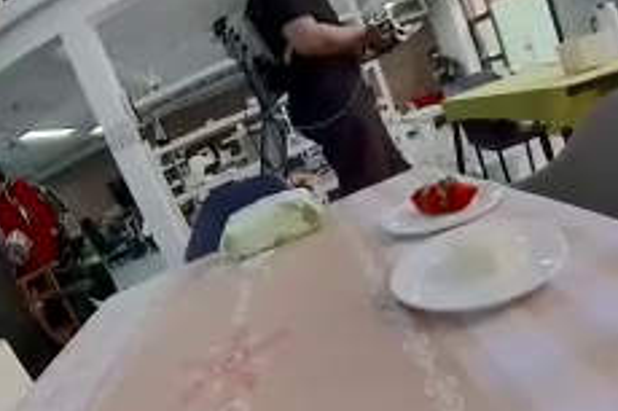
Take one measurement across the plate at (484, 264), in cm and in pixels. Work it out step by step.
Physical size ~ 15.3 cm
Opposite edges: (390, 288), (568, 244)
Size in pixels = sqrt((568 - 390)**2 + (288 - 244)**2) = 183 px
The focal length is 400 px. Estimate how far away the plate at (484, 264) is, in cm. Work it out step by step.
Distance = focal length * physical size / size in pixels = 400 * 15.3 / 183 = 33.4 cm
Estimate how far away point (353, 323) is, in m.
0.335
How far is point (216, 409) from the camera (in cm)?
29.4
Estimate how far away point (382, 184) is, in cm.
73.6
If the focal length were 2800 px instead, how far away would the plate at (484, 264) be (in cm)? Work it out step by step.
Distance = focal length * physical size / size in pixels = 2800 * 15.3 / 183 = 234.1 cm
